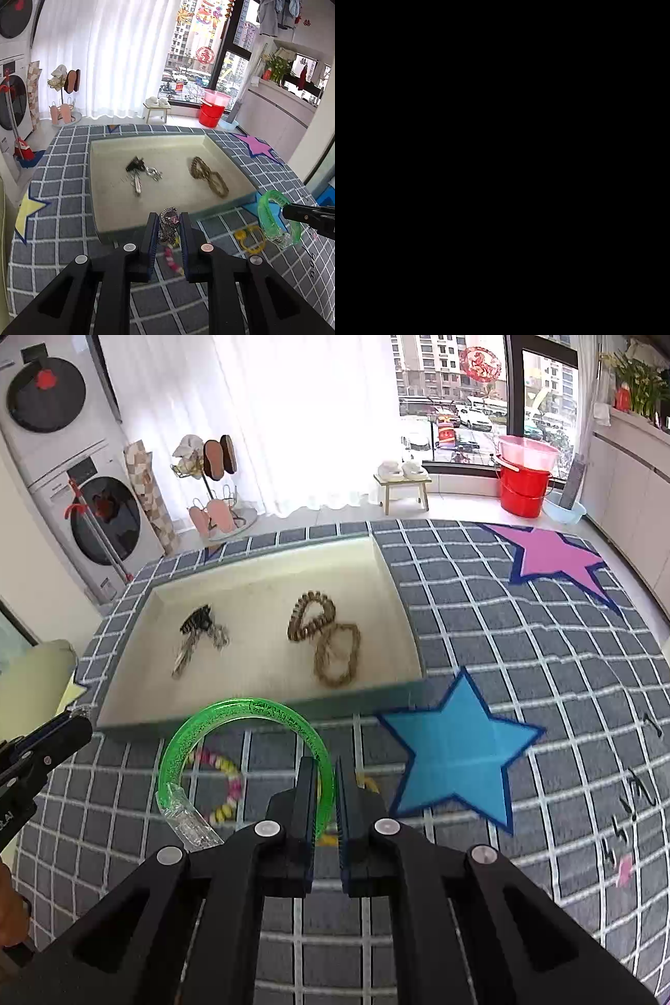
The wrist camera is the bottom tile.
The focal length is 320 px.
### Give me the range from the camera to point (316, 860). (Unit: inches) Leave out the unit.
7.0

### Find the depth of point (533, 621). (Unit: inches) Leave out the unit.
10.5

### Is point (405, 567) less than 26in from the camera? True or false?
true

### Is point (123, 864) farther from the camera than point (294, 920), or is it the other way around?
point (123, 864)

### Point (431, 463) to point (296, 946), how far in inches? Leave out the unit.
81.4

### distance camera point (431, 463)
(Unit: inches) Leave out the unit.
60.2

